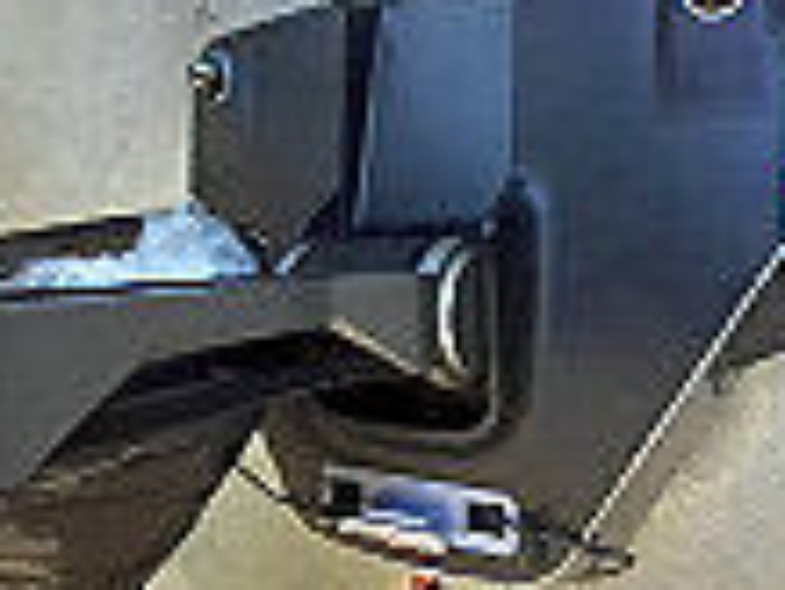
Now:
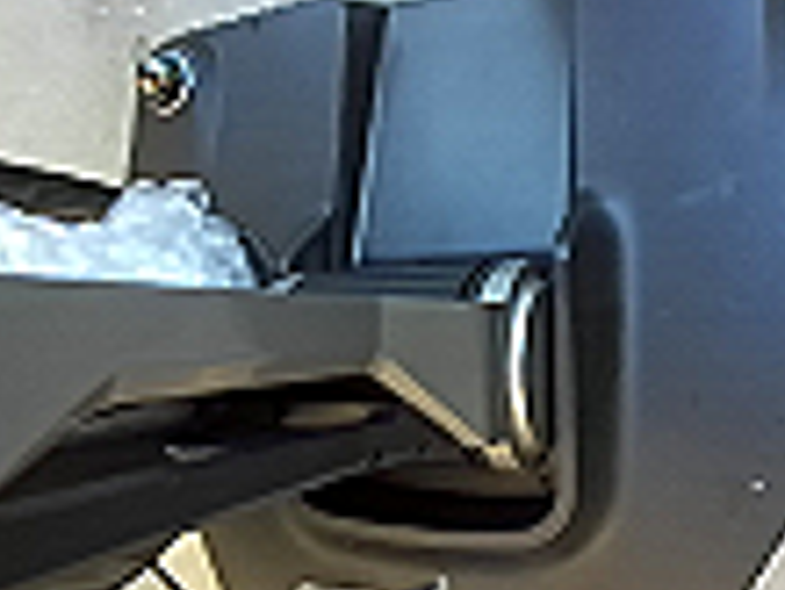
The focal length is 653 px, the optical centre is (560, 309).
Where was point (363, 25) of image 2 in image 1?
[359, 28]
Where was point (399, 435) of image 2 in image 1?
[360, 362]
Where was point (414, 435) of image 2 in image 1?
[377, 359]
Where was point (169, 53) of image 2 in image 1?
[214, 54]
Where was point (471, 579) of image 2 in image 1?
[440, 462]
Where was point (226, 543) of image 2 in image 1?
[280, 428]
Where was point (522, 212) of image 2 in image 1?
[484, 182]
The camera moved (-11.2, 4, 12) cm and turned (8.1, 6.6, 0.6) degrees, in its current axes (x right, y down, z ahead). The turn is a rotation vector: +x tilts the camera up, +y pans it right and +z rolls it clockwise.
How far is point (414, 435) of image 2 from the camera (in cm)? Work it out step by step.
Match in image 1: (377, 359)
Lens distortion: small
Without the rotation = (377, 359) rotated by (-8.1, -6.6, -0.6) degrees = (289, 460)
Shift in x = 289 - 414 = -125 px
Pixels from centre = 289 - 560 = -271 px
Depth = (focal length * move right - pixels from centre * move ahead) / shift = (653 * (-11.2) - (-271) * 12) / (-125) = (-7313.6 - (-3252)) / (-125) = -4061.6 / (-125) = 32.5 cm
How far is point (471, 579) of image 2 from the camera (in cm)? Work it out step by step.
Match in image 1: (440, 462)
Lens distortion: small
Without the rotation = (440, 462) rotated by (-8.1, -6.6, -0.6) degrees = (355, 571)
Shift in x = 355 - 471 = -116 px
Pixels from centre = 355 - 560 = -205 px
Depth = (focal length * move right - pixels from centre * move ahead) / shift = (653 * (-11.2) - (-205) * 12) / (-116) = (-7313.6 - (-2460)) / (-116) = -4853.6 / (-116) = 41.8 cm
